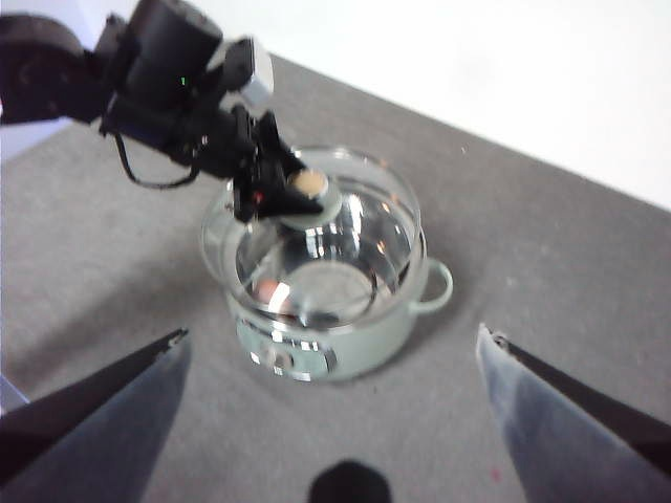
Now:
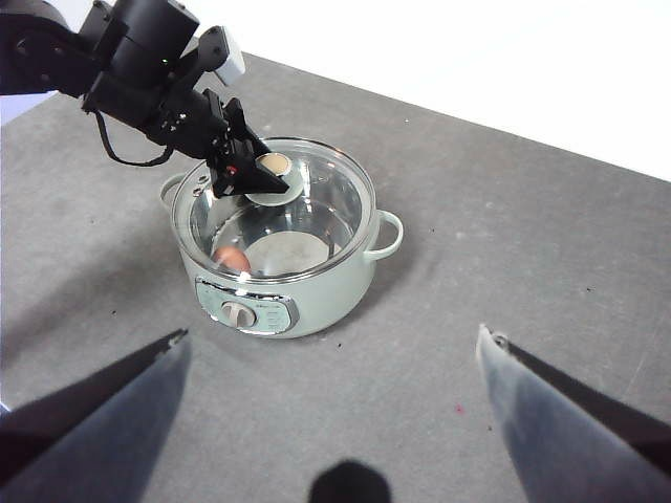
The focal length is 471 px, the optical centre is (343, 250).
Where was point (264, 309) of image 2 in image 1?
[302, 356]
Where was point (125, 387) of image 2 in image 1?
on the gripper
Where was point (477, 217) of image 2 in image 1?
[530, 263]
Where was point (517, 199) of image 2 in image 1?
[575, 247]
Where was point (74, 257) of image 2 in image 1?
[121, 270]
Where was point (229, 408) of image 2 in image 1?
[258, 447]
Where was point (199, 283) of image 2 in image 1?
[238, 320]
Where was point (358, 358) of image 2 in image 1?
[393, 408]
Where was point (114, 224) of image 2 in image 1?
[161, 240]
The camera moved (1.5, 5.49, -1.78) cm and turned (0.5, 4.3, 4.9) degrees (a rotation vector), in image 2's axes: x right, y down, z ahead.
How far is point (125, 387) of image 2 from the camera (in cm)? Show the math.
Same point in image 1: it moves with the camera, so can't triangulate
Depth by eye: about 9.3 cm
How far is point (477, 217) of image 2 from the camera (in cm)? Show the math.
Same point in image 1: (530, 263)
Lens distortion: small
Without the rotation = (530, 263) rotated by (-0.5, -4.3, -4.9) degrees = (491, 253)
Parallax in y = 253 - 217 = 36 px
Pixels from centre = 253 - 250 = 3 px
Depth = (focal length * move down - pixels from centre * move ahead) / parallax = (471 * 5.49 - 3 * (-1.78)) / 36 = (2585.79 - (-5.34)) / 36 = 2591.13 / 36 = 72.0 cm
